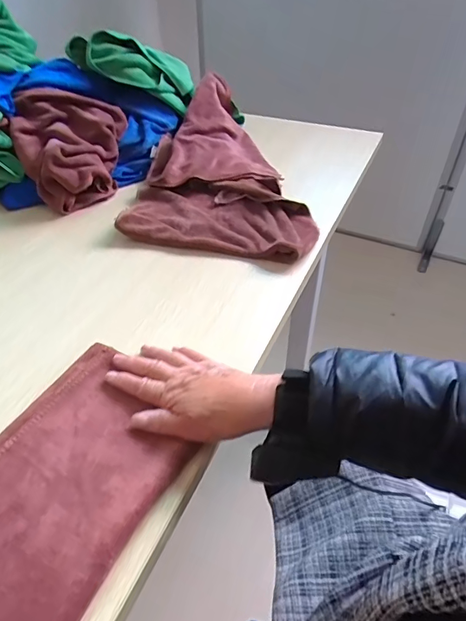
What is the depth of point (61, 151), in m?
0.675
